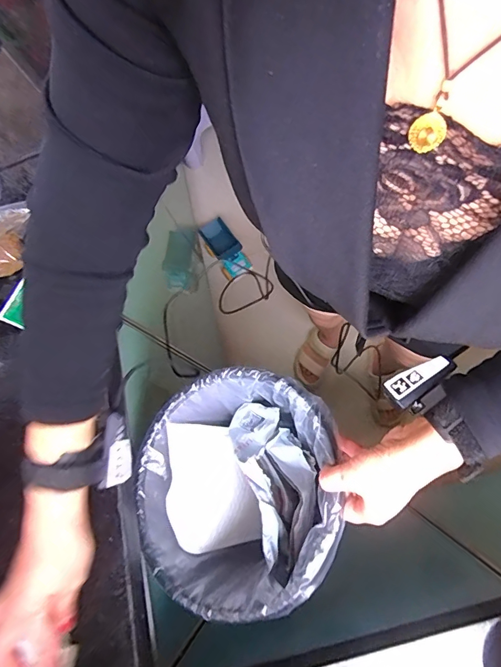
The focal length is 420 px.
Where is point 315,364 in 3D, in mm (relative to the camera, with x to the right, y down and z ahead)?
(204, 88, 1294)

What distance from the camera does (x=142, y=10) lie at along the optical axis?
0.19 meters

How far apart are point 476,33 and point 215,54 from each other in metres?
0.11

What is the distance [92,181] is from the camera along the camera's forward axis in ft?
0.93

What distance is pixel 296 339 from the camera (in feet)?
4.83

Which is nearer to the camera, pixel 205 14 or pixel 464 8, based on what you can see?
pixel 464 8

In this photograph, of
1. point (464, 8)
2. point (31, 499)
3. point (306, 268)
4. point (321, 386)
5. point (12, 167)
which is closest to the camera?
point (464, 8)

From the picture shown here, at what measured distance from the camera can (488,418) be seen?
33.9 centimetres

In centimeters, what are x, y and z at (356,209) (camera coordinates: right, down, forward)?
(5.7, -6.6, 21.0)

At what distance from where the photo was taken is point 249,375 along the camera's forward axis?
1.618 feet

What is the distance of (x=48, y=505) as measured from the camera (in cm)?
38.0

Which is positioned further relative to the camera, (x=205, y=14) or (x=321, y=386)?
(x=321, y=386)

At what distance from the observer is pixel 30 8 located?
980 millimetres

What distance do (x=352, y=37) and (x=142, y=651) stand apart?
19.65 inches

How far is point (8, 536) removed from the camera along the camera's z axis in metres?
0.46

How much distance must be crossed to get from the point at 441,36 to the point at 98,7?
0.532 ft

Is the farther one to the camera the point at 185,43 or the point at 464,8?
the point at 185,43

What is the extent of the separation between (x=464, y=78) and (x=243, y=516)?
55.0 cm

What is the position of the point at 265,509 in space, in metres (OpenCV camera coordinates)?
(0.019, 0.190, 0.486)

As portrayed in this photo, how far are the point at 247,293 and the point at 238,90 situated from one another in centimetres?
122.4

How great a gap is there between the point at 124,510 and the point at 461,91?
453 mm

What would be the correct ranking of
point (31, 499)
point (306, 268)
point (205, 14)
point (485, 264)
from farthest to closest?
1. point (31, 499)
2. point (306, 268)
3. point (485, 264)
4. point (205, 14)

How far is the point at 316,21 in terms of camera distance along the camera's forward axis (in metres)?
0.15
